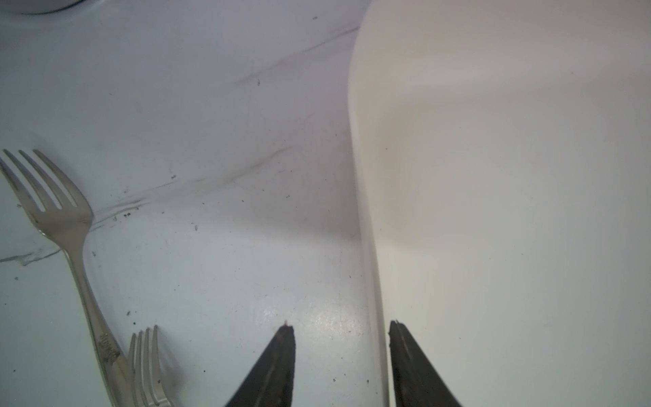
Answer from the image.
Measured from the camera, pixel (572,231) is 15cm away.
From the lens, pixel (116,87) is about 14cm away.
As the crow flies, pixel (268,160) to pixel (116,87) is 10cm.
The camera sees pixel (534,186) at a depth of 15cm.
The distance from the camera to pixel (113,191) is 15cm.
